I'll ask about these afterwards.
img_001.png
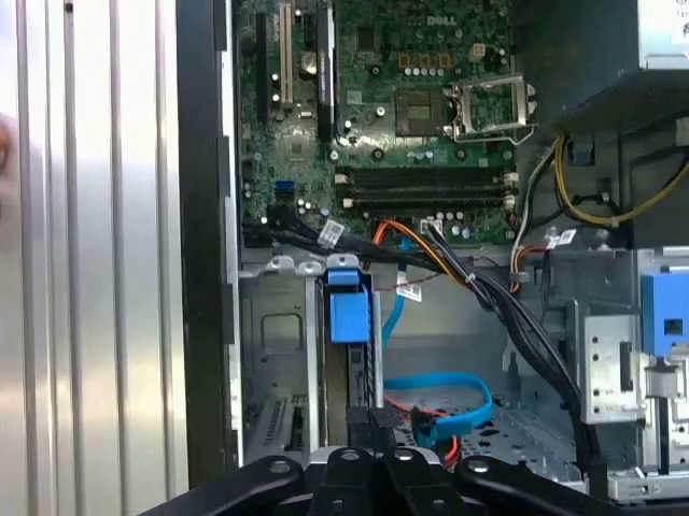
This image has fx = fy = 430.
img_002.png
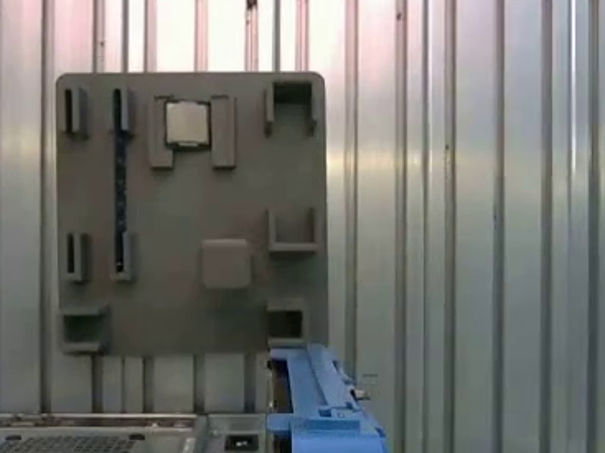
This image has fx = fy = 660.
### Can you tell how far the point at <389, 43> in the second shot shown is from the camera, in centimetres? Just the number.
53

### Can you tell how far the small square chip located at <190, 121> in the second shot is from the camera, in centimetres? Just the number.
50

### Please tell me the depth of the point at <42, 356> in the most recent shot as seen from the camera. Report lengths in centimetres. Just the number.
50

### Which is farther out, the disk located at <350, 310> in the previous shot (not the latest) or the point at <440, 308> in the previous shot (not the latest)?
point at <440, 308> in the previous shot (not the latest)

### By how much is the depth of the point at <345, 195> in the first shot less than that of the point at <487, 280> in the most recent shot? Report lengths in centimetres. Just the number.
17

